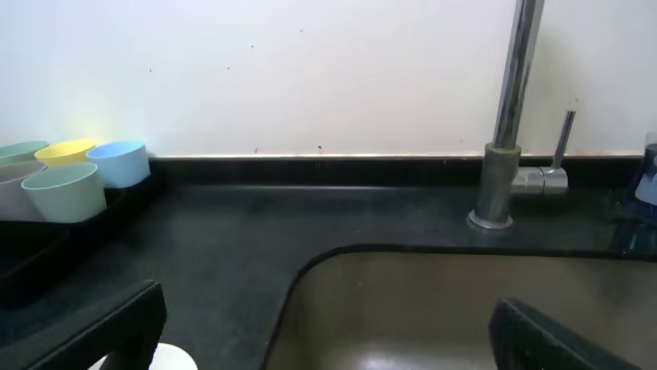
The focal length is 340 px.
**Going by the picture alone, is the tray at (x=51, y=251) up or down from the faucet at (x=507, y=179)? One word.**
down

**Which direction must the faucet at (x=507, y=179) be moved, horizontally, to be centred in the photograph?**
left

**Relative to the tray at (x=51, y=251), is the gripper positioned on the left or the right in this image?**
right

